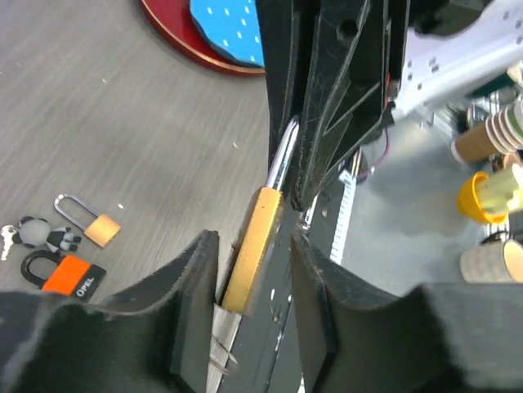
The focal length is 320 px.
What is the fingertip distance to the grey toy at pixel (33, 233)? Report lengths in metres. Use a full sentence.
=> The separation between the fingertips and the grey toy at pixel (33, 233) measures 0.278 metres.
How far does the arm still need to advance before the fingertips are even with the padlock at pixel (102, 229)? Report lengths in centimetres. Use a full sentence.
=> The fingertips would draw even with the padlock at pixel (102, 229) after a forward move of 11.6 centimetres.
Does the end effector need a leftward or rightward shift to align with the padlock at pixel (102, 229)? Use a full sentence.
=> To grasp the padlock at pixel (102, 229), the jaws have to slide left.
